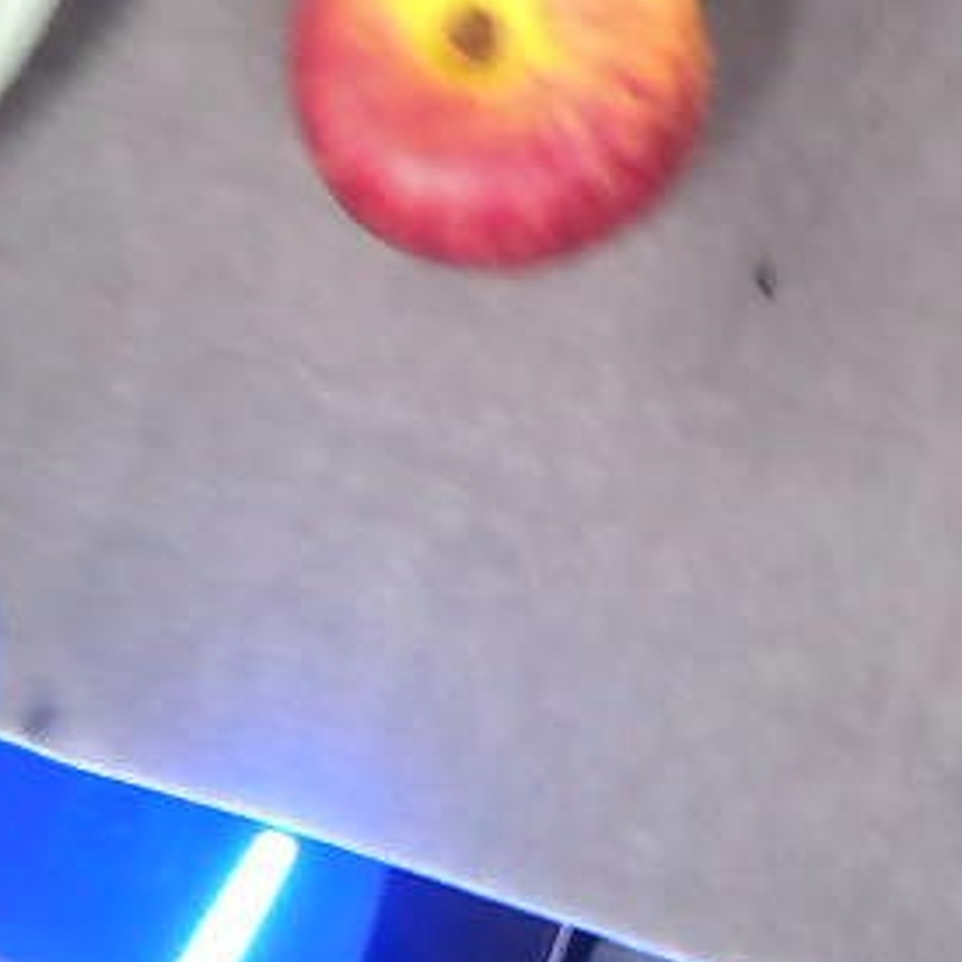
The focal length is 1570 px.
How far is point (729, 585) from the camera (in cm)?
30.5
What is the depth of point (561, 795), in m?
0.304
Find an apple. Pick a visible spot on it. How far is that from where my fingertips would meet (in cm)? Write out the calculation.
Where the fingertips would meet: at (550, 579), depth ≈ 13.4 cm
Apple: at (498, 26), depth ≈ 25.1 cm
Ahead = object depth − fingertip depth = 25.1 − 13.4 = 11.7 cm
Right of the fingertips ≈ -0.8 cm
Down from the fingertips ≈ -6.6 cm
Total distance = √(ahead² + right² + down²) = √(11.7² + (-0.8)² + (-6.6)²) = 13.5 cm
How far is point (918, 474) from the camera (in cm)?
30.5
